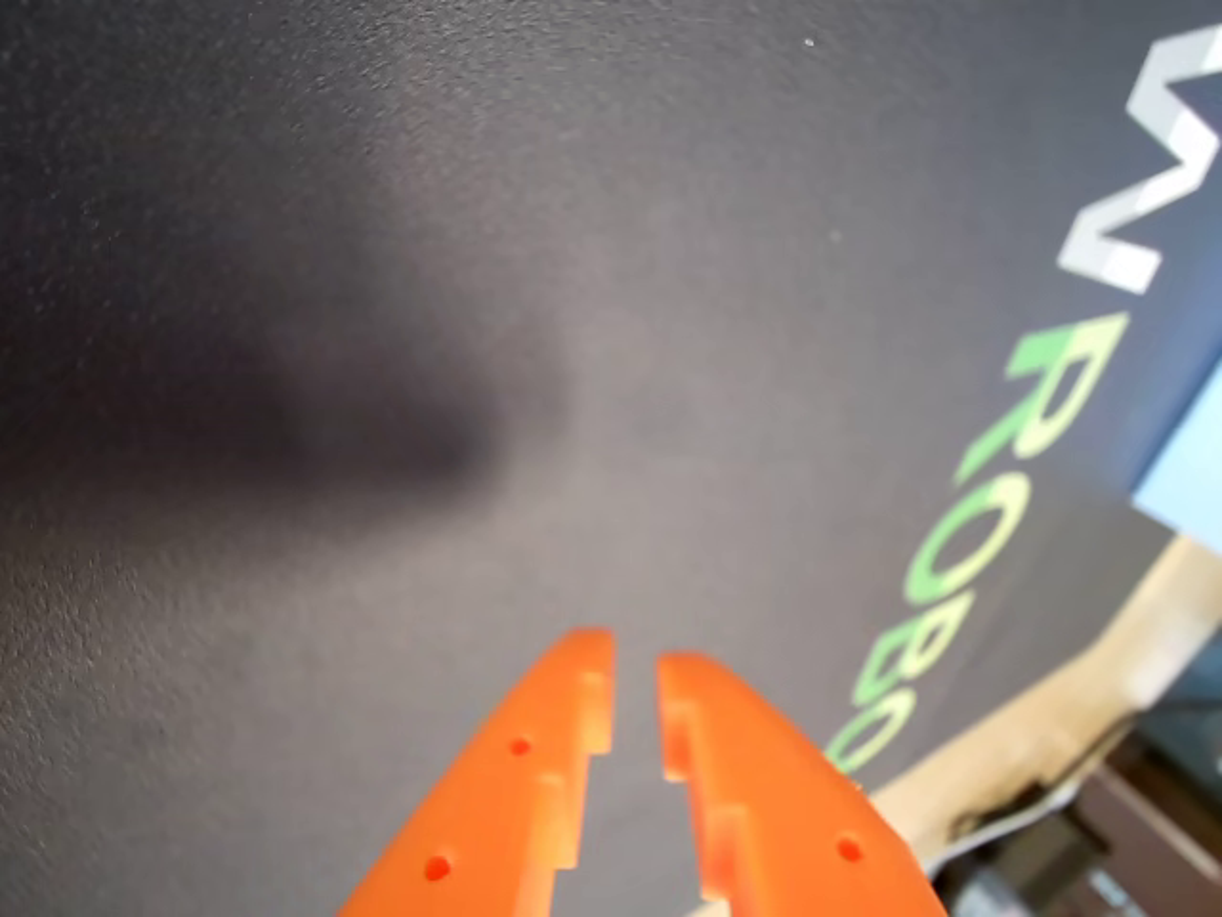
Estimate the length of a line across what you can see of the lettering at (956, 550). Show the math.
Real span ≈ 11.3 cm
Edges: (910, 603), (1024, 474)
Apparent span = √((1024 − 910)² + (603 − 474)²) = 172 px
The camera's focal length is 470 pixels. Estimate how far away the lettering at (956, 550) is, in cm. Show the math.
Distance from the camera = focal length × real span / apparent span = 470 × 11.3 / 172 = 30.9 cm
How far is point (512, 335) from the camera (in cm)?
12.6
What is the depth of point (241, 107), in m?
0.086
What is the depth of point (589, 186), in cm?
11.8
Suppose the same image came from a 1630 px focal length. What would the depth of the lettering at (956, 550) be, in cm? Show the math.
Distance from the camera = focal length × real span / apparent span = 1630 × 11.3 / 172 = 107.1 cm
